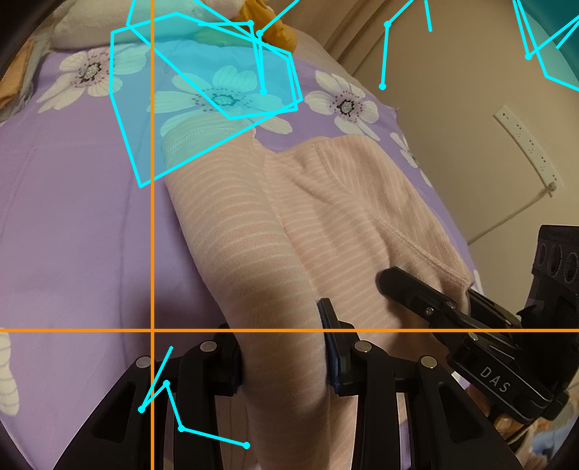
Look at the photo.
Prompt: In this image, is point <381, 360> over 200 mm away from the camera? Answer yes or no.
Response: No.

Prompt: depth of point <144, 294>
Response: 134 mm.

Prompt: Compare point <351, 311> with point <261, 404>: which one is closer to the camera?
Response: Point <261, 404>.

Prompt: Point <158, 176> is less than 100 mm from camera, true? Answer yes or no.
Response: No.

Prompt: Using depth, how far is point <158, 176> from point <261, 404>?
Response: 207 mm.

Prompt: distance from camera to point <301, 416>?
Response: 67 mm.

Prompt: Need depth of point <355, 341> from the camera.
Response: 81 mm.

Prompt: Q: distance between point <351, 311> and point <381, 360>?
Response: 60 mm.

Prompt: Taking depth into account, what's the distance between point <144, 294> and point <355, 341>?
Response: 141 mm.

